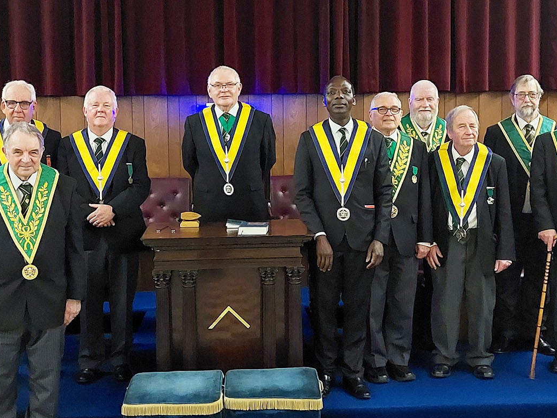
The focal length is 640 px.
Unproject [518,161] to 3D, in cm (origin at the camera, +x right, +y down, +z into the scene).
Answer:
(137, -27, 375)

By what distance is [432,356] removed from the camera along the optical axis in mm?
3446

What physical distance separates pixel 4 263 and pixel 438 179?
213 cm

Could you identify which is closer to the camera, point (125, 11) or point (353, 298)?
point (353, 298)

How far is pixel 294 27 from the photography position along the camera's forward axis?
4872 millimetres

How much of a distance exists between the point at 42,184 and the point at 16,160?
0.47 feet

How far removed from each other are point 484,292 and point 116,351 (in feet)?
6.32

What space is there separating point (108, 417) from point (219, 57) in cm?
292

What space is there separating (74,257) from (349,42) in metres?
3.09

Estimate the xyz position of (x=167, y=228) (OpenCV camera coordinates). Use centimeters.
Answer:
(-54, 9, 311)

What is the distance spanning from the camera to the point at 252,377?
8.74 ft

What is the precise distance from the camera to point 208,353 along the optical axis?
9.62ft

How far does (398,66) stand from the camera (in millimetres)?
4953

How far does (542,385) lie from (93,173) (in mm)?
2482

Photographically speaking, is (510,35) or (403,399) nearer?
(403,399)

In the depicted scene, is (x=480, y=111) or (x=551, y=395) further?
(x=480, y=111)

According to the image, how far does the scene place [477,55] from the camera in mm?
5056

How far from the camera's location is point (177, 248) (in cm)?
277

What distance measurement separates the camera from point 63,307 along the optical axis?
262 cm

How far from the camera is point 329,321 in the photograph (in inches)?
125

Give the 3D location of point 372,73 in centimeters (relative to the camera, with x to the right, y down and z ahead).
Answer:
(71, -103, 493)
